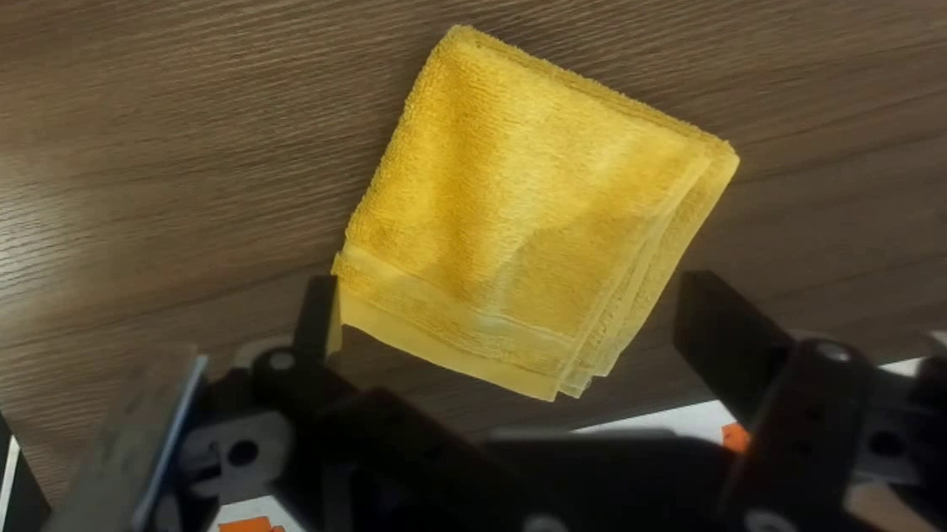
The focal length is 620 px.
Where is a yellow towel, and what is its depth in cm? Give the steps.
Pixel: (532, 201)
Opposite edges: (461, 373), (594, 81)
Size in pixels = √((594 - 461)² + (373 - 81)²) = 321 px
True size ≈ 18.2 cm
Distance from the camera = focal length × true size / size in pixels = 620 × 18.2 / 321 = 35.2 cm
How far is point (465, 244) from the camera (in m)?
0.347
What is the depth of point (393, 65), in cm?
32.7
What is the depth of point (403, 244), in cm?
34.7
